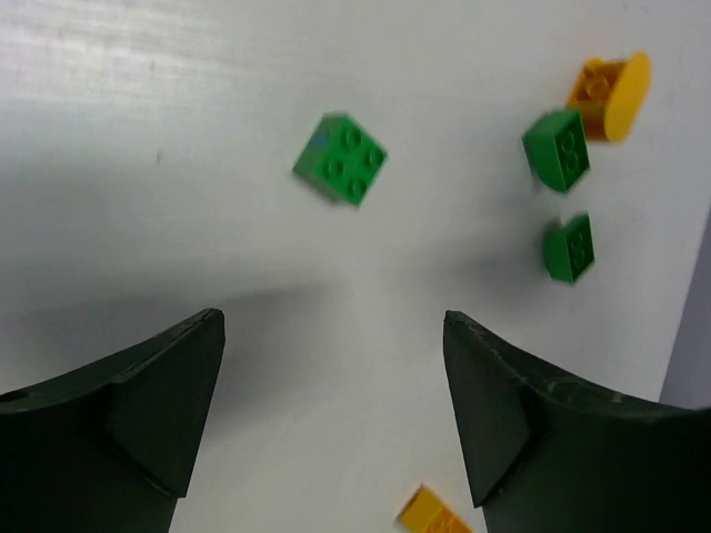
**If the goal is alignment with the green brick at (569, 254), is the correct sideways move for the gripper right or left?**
right

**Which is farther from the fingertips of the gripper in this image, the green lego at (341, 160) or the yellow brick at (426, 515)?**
yellow brick

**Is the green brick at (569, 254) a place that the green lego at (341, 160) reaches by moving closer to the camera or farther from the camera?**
farther

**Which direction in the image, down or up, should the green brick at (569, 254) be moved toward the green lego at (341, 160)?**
up

